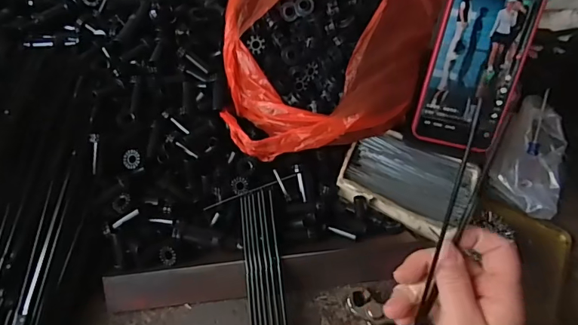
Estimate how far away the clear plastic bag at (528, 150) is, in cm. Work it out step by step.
Edges: (539, 96), (520, 210)
True size ≈ 12.0 cm
Size in pixels = √((539 − 520)² + (210 − 96)²) = 116 px
Focal length ≈ 440 px
Distance from the camera = focal length × true size / size in pixels = 440 × 12.0 / 116 = 45.5 cm
